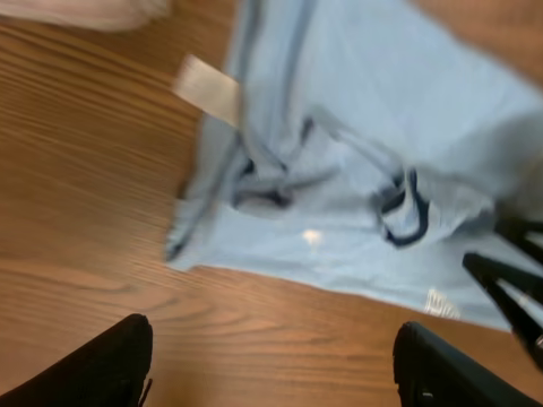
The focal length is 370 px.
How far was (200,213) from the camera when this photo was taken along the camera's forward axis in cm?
26.6

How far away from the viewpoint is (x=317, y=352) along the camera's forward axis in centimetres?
33.1

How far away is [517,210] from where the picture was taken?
0.908 feet

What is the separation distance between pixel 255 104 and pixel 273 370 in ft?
0.781

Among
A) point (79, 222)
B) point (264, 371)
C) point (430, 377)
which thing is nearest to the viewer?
point (430, 377)

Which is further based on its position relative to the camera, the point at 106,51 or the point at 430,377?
the point at 106,51

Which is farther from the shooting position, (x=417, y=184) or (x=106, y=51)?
(x=417, y=184)

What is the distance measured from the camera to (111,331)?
3.21 inches

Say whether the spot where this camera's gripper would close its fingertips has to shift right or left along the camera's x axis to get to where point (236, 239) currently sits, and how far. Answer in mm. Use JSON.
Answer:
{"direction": "left", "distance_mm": 26}

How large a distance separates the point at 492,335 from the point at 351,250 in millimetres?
179

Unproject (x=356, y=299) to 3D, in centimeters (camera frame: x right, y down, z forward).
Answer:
(7.3, 8.1, 31.2)

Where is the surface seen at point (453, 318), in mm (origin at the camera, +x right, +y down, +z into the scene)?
(165, 104, 329)

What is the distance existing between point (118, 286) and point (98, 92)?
0.146 m

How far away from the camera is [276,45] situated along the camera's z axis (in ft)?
0.733

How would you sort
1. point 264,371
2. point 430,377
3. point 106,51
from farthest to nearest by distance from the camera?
point 264,371 → point 106,51 → point 430,377

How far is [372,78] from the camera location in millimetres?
238

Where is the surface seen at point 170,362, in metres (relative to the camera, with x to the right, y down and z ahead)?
(-0.088, 0.139, 0.320)

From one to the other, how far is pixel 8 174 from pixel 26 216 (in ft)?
0.102

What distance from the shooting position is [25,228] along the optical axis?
0.858ft

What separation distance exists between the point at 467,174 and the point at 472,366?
0.763 feet

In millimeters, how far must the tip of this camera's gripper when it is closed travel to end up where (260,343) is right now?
242

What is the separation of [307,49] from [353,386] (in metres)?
0.304

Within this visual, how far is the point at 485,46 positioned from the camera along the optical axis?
0.796 feet

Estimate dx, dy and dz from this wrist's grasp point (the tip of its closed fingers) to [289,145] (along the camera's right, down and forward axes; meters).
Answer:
(0.012, -0.074, 0.156)

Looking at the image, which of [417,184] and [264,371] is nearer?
[417,184]

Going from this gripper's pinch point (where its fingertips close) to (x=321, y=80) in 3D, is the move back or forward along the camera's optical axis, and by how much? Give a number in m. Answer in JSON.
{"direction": "forward", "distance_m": 0.139}

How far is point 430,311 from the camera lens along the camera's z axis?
0.318m
